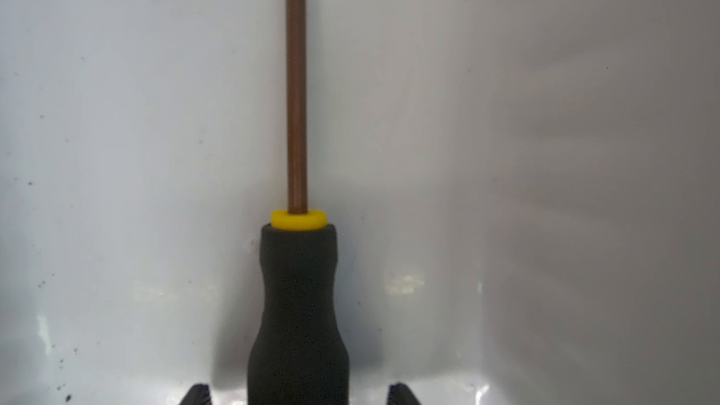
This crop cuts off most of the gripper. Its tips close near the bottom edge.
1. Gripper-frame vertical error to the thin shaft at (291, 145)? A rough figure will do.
6 centimeters up
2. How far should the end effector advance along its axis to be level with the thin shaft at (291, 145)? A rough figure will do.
3 centimeters
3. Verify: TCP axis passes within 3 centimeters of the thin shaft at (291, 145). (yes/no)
no
